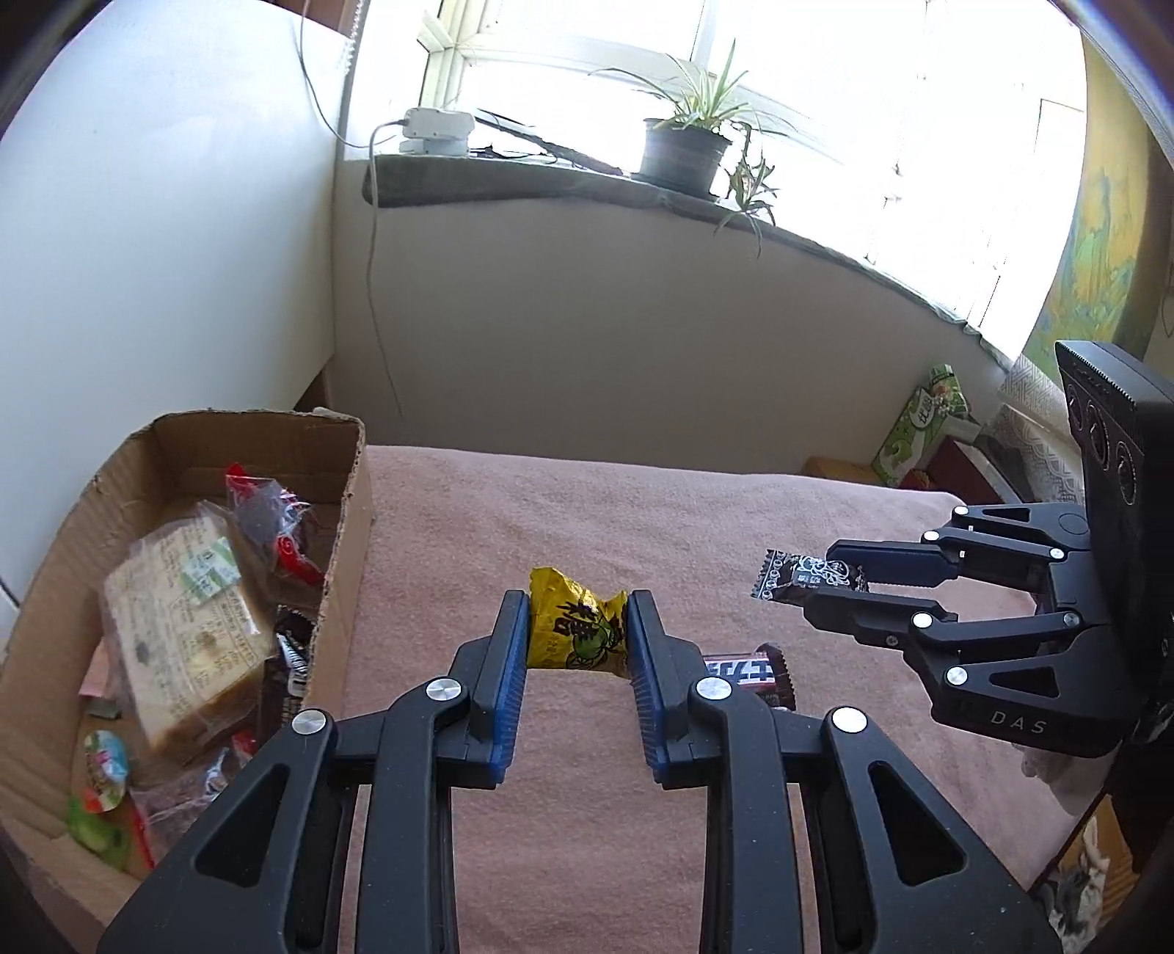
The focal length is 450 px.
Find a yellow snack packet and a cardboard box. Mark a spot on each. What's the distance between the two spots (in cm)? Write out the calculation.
Yellow snack packet: at (576, 623), depth ≈ 11.5 cm
Cardboard box: at (345, 514), depth ≈ 16.6 cm
Difference in the image plane ≈ 9.8 cm
Depth difference = 16.6 - 11.5 = 5.1 cm
Total distance = √(difference in the image plane² + depth difference²) = √(9.8² + 5.1²) = 11.0 cm
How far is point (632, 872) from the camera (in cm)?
13.0
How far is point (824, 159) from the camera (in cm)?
107.3
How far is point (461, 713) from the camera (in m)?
0.07
